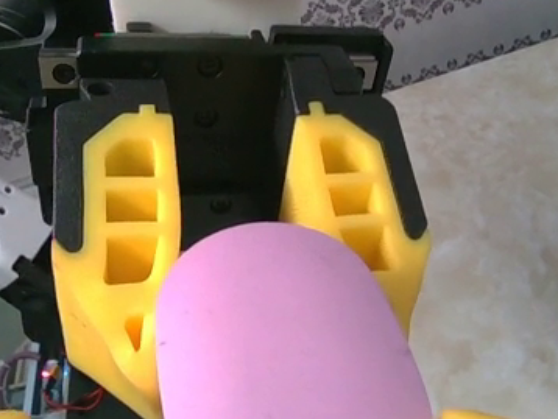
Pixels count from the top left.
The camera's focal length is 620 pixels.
I want to know how far the case near x=293, y=407 is from the camera.
[A] 86 millimeters [B] 182 millimeters
A
nearer the camera? the surface at x=113, y=189 or the surface at x=395, y=366
[A] the surface at x=113, y=189 [B] the surface at x=395, y=366
B
distance camera the surface at x=234, y=119
[A] 167 millimeters [B] 111 millimeters [C] 73 millimeters
A
In the actual world, the surface at x=526, y=229 is how far from the case near x=293, y=407?
[A] 889 millimeters [B] 155 millimeters [C] 497 millimeters [D] 278 millimeters
C
Along the viewing direction, how far away is the surface at x=555, y=10?
[A] 279 millimeters [B] 552 millimeters [C] 777 millimeters [D] 393 millimeters
C
Which of the surface at x=526, y=229 and the surface at x=349, y=28 is the camera farther from?
[A] the surface at x=526, y=229 [B] the surface at x=349, y=28
A
